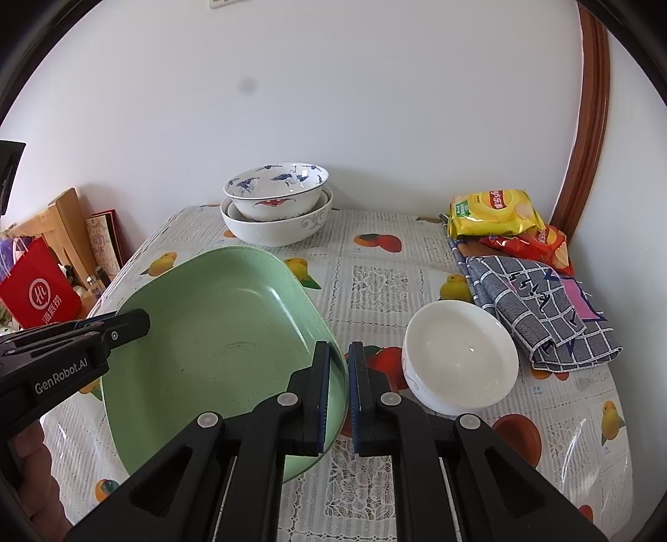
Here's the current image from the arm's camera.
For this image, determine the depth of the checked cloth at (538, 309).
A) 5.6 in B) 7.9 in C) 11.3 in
C
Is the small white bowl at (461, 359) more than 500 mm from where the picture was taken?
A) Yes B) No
B
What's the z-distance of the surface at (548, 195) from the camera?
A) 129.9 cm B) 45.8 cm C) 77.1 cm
B
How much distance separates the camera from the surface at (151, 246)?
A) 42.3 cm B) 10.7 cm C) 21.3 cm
A
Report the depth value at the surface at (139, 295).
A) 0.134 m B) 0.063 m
A
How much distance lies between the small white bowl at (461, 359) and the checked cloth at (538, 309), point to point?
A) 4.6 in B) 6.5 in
B
